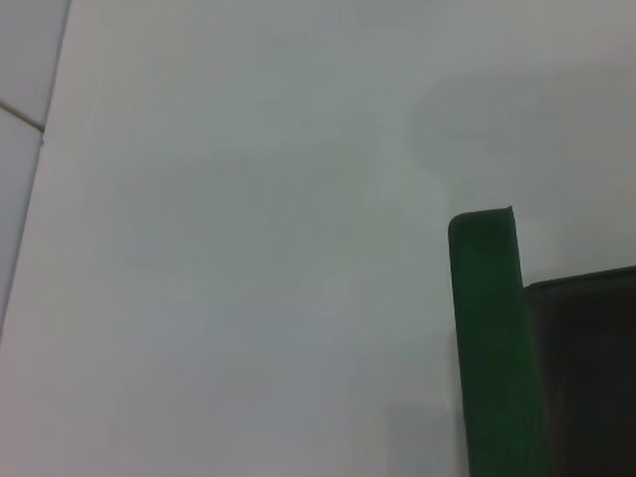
Input: For the log: distance between the point at [428, 397] and the point at [596, 219] (millimetres)? Roughly is fine. Number only.
Output: 80
Input: What's the range from the camera to the point at [428, 397] (millimetres)? Roughly is fine. Number only.
Output: 276
Input: Given the point at [244, 219] and the point at [593, 285], return the one farther from the camera.
Output: point at [244, 219]
Input: In this image, is the point at [304, 383] over 100 millimetres away from the camera? Reply YES or NO.
Output: YES
Input: Tell me: the point at [292, 430] or the point at [66, 374], which is nearer the camera?
Output: point at [292, 430]
Input: How far would I have to move to get from the point at [593, 285] to the point at [66, 374] in a straight line (millimetres)? Roughly is fine. Number only.
Output: 224
Input: In this image, is the point at [596, 219] over 100 millimetres away from the camera? Reply YES or NO.
Output: YES
